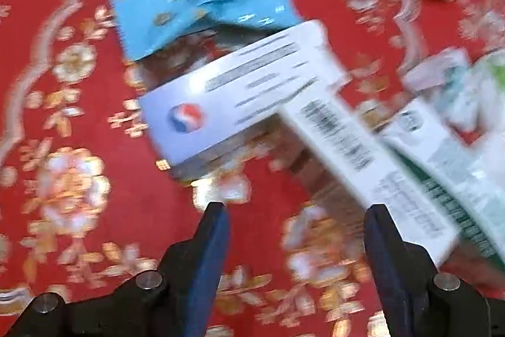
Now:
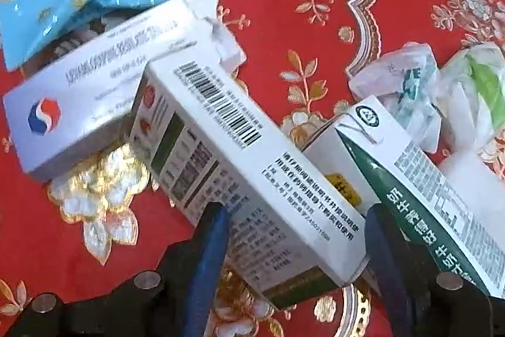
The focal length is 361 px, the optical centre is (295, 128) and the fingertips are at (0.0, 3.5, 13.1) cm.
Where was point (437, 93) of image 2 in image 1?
[470, 86]
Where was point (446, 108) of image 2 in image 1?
[479, 97]
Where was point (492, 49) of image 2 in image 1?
out of view
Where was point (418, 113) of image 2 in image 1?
[459, 99]
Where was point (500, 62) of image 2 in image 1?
out of view
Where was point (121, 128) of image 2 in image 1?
[260, 129]
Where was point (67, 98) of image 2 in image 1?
[208, 104]
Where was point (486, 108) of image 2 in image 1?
out of view
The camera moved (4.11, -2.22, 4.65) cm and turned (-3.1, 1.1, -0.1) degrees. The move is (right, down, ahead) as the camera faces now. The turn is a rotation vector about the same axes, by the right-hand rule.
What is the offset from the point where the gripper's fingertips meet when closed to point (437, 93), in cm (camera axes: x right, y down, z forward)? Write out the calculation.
Match in image 1: (470, 86)
Lens distortion: too large to triangulate
Depth ≈ 18.8 cm
Right of the camera ≈ 7.8 cm
Down from the camera ≈ -1.9 cm
Offset = (right, down, depth) - fingertips = (7.8, -1.9, 18.8) - (0.0, 3.5, 13.1) = (7.8, -5.4, 5.7) cm
Between the fingers? no
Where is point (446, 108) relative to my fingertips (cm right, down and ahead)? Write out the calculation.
Match in image 1: (479, 97)
Lens distortion: too large to triangulate
Depth ≈ 18.9 cm
Right of the camera ≈ 8.5 cm
Down from the camera ≈ -1.1 cm
Offset = (right, down, depth) - fingertips = (8.5, -1.1, 18.9) - (0.0, 3.5, 13.1) = (8.5, -4.6, 5.8) cm
Between the fingers? no
